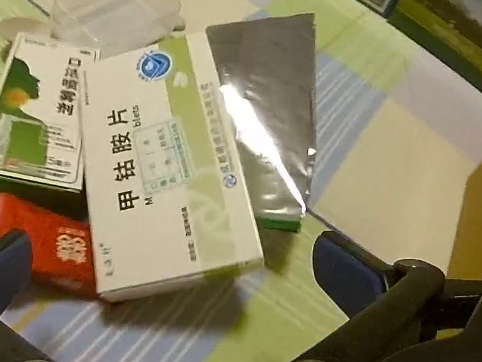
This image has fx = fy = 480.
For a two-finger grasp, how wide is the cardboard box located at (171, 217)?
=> Roughly 6.9 cm
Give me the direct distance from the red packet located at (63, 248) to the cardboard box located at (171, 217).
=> Roughly 5.2 cm
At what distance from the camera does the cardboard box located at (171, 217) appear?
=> Roughly 19.6 cm
